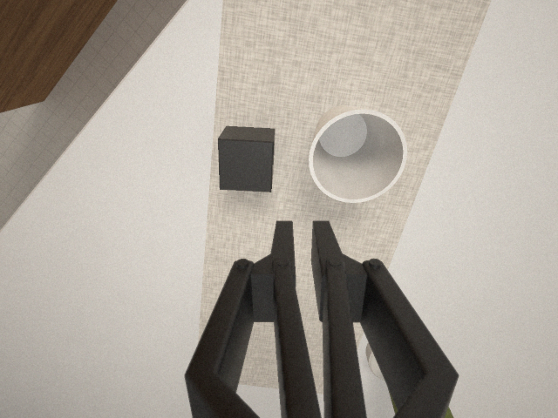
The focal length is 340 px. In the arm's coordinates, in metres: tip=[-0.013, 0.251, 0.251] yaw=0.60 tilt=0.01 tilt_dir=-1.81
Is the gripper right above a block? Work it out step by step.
Block: at (246, 158)
Where the gripper would land: (294, 141)
Offset right in the picture ≈ -0.041 m
Offset up in the picture ≈ -0.002 m
Picture right, in the arm's axes = (cos(yaw), sin(yaw)) = (cos(0.60), sin(0.60)) = (0.825, 0.565)
Picture up, in the arm's axes = (-sin(yaw), cos(yaw)) = (-0.565, 0.825)
Move = offset right × picture right + offset up × picture up = -0.041 × (0.825, 0.565) + (-0.002) × (-0.565, 0.825) = (-0.033, -0.025) m
Goal = tip + move = (-0.013, 0.251) + (-0.033, -0.025) = (-0.046, 0.226) m
Length of the move = √((-0.033)² + (-0.025)²) = 0.041 m
Lined up (within 0.02 m)? 0.041 ≥ 0.02, so no
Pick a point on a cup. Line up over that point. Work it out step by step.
Cup: at (357, 153)
Where the gripper would land: (294, 141)
Offset right in the picture ≈ 0.060 m
Offset up in the picture ≈ -0.010 m
Picture right, in the arm's axes = (cos(yaw), sin(yaw)) = (cos(0.60), sin(0.60)) = (0.825, 0.565)
Picture up, in the arm's axes = (-sin(yaw), cos(yaw)) = (-0.565, 0.825)
Move = offset right × picture right + offset up × picture up = 0.060 × (0.825, 0.565) + (-0.010) × (-0.565, 0.825) = (0.055, 0.026) m
Goal = tip + move = (-0.013, 0.251) + (0.055, 0.026) = (0.042, 0.277) m
Length of the move = √(0.055² + 0.026²) = 0.061 m
Lined up before moving (within 0.02 m)? 0.061 ≥ 0.02, so no
